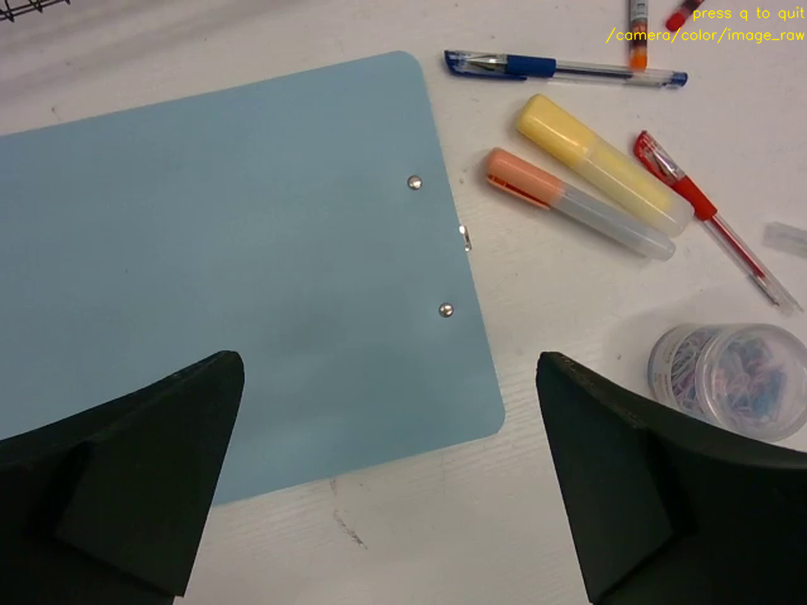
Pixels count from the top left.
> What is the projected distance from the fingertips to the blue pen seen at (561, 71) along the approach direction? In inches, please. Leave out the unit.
8.3
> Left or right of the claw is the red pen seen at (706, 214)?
right
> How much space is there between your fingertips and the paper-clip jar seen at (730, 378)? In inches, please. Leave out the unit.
7.7
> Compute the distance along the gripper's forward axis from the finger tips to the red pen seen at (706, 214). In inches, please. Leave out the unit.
5.8
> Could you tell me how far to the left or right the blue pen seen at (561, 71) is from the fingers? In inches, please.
right by 3.9
